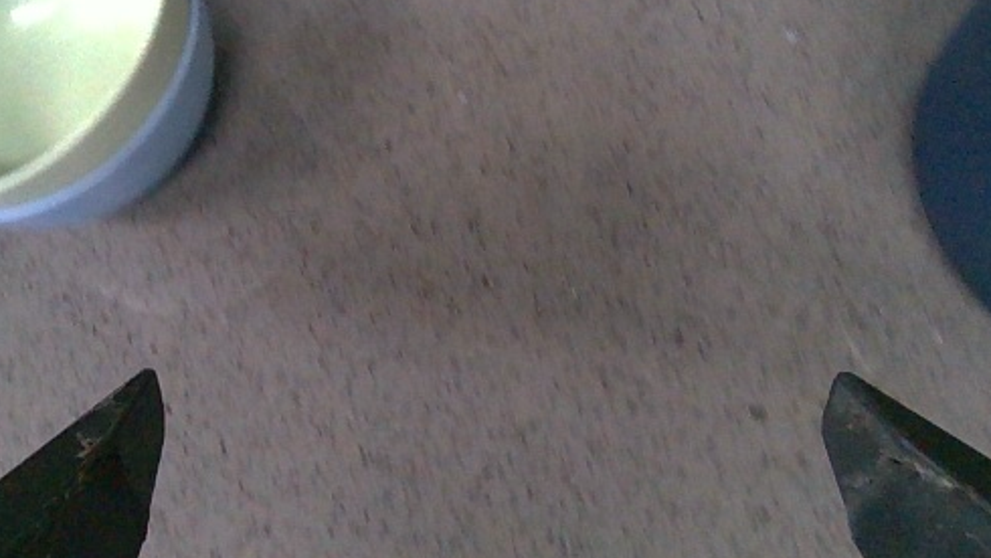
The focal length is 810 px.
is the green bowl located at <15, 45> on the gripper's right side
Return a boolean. False
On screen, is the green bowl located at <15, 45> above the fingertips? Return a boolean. True.
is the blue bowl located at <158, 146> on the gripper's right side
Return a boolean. False
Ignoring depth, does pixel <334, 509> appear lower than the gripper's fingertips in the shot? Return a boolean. True.
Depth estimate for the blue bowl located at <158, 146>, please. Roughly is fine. About 28 cm.
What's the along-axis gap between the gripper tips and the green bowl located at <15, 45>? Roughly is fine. About 25 cm.
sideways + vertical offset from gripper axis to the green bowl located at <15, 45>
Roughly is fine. Left 18 cm, then down 4 cm.
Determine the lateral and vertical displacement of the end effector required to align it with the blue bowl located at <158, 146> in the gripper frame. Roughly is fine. Left 10 cm, then down 5 cm.
